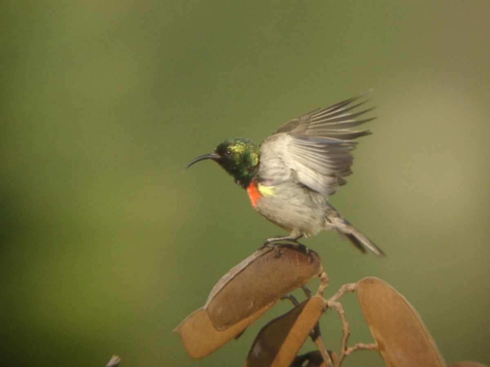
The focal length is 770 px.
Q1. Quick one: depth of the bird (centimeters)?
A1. About 31.7 cm.

